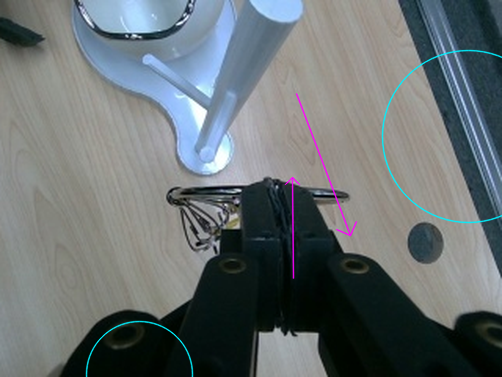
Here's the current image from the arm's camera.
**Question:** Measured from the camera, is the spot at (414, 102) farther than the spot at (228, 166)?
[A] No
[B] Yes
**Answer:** [B]

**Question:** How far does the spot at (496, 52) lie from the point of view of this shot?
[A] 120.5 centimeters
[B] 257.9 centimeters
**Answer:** [A]

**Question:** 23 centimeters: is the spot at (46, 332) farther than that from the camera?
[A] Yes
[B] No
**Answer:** [A]

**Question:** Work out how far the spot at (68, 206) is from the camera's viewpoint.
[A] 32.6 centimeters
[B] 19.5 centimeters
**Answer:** [A]

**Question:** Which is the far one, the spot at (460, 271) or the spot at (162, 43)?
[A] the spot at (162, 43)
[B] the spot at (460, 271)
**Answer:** [B]

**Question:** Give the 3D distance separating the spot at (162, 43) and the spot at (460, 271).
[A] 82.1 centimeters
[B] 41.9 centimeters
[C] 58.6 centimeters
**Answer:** [B]

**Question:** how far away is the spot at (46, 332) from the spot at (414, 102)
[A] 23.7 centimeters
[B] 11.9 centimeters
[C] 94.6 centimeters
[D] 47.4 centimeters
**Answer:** [D]

